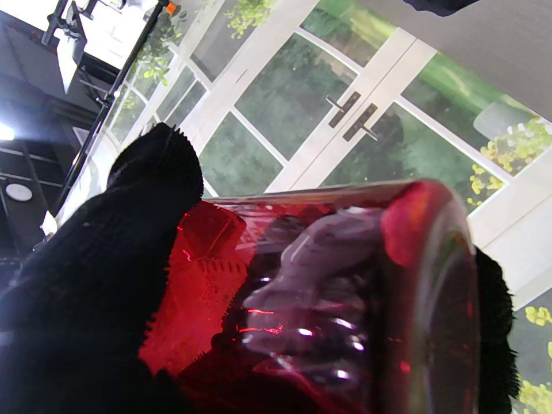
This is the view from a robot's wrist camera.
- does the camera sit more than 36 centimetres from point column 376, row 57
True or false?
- true
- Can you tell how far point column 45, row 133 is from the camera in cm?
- 350.2 centimetres
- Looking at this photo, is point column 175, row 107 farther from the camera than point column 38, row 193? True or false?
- false
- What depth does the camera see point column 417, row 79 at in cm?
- 52.6 centimetres
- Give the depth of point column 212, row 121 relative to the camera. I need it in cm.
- 77.4 centimetres
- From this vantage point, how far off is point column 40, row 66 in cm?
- 392.0 centimetres
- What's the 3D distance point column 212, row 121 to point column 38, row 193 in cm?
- 301.0 centimetres
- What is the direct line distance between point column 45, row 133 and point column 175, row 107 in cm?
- 359.8 centimetres
